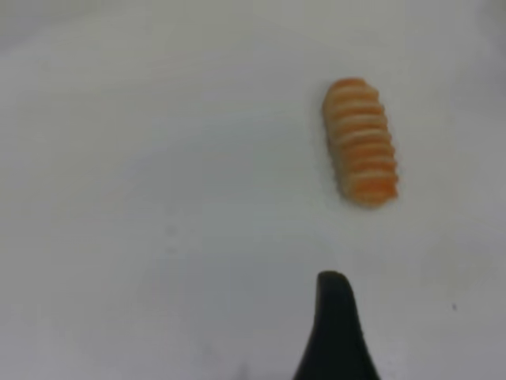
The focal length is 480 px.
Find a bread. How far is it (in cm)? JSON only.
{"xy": [360, 142], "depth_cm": 49.4}
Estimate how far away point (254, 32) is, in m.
0.598
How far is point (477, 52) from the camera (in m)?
0.575
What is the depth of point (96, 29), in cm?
60.7
